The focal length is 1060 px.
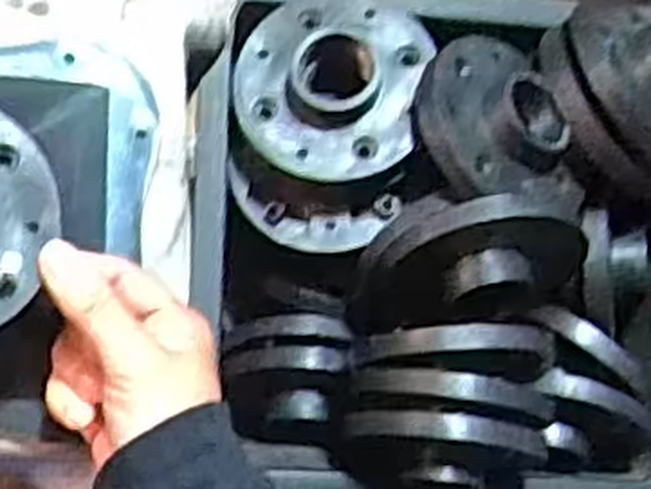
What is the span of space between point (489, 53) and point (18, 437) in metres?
0.292

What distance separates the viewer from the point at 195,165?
1.729 ft

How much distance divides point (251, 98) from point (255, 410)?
17.3cm

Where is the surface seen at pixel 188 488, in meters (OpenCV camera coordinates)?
(-0.052, 0.093, 0.398)

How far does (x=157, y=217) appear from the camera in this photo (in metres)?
0.508

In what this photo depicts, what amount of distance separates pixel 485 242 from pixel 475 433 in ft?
0.289

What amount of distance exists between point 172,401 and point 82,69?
0.178m

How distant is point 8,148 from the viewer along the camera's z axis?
0.422m

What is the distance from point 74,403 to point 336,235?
0.514ft

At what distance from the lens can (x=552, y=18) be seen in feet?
1.790

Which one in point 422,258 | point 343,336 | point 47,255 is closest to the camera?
point 47,255

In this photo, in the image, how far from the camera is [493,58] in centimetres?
53.2

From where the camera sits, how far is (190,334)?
442mm

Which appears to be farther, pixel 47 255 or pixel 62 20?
pixel 62 20

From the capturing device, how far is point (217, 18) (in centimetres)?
56.1

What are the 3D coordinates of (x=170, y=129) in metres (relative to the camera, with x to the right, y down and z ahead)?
(-0.075, -0.056, 0.514)

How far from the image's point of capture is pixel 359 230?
1.720 ft

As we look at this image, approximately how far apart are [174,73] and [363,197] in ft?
0.363

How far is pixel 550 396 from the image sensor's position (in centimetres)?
50.4

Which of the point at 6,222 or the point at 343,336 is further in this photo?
the point at 343,336

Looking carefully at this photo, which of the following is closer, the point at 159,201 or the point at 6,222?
the point at 6,222

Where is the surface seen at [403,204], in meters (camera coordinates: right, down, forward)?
(0.038, -0.019, 0.525)

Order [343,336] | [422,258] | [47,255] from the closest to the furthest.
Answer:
[47,255]
[422,258]
[343,336]
